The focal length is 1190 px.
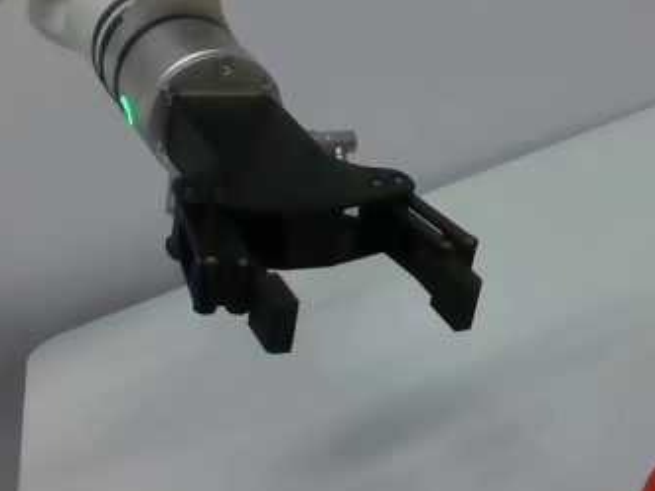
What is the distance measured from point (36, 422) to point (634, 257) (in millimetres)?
373

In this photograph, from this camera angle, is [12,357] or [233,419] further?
[12,357]

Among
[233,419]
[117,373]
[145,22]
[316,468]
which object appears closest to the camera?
[145,22]

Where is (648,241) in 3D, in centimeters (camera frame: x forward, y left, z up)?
(70.3, -19.2, 0.2)

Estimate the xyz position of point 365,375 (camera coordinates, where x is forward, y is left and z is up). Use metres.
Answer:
(0.659, -0.021, -0.072)

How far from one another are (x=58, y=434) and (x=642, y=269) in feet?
1.16

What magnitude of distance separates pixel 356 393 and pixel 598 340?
13.3 cm

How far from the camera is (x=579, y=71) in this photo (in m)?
0.92

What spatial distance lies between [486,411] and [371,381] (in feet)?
0.29

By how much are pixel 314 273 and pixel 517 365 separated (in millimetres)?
248

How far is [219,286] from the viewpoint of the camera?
0.40 m

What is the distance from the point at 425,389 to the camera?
2.041ft

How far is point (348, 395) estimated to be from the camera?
0.64 metres

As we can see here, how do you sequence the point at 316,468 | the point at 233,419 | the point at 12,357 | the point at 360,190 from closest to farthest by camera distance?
the point at 360,190 → the point at 316,468 → the point at 233,419 → the point at 12,357

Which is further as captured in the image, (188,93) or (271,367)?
(271,367)

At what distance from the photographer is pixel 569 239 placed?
744mm

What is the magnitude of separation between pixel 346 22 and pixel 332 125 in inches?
3.03

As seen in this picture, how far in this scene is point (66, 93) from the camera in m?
0.84

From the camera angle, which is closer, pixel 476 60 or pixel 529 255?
pixel 529 255

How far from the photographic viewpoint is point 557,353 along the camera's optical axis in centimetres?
60.9

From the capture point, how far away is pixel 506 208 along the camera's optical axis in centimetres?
83.1

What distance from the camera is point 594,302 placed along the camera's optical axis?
0.65m

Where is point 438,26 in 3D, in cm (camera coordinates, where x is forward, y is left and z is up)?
(88.4, -8.3, 16.3)
